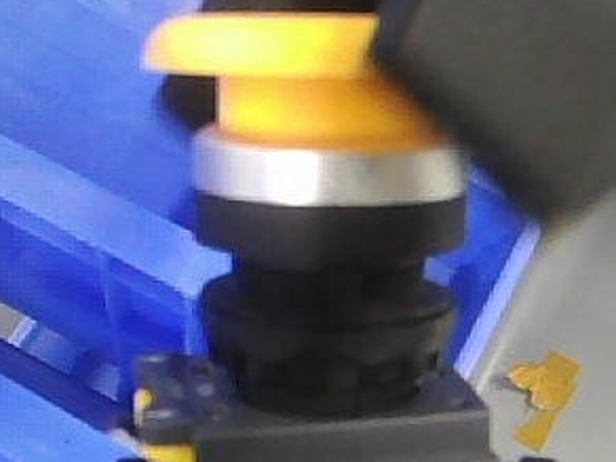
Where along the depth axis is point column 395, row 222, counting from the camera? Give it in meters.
roughly 0.104 meters
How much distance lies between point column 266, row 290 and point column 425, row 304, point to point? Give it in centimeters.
roughly 1.8 centimeters
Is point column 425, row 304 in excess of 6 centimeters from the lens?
yes
